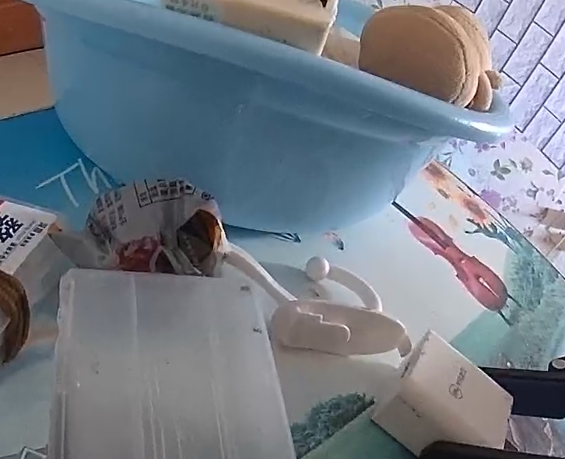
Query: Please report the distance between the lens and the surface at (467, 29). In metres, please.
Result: It's about 0.196 metres away.
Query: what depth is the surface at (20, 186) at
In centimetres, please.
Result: The camera is 18.8 centimetres from the surface at (20, 186).
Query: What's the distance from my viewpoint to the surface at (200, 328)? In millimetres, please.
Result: About 120 millimetres from the camera.
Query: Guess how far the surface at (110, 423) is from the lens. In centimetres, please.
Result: 9.3 centimetres, roughly.
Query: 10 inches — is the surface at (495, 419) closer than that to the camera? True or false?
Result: True.
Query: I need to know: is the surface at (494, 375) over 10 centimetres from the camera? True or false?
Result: True.
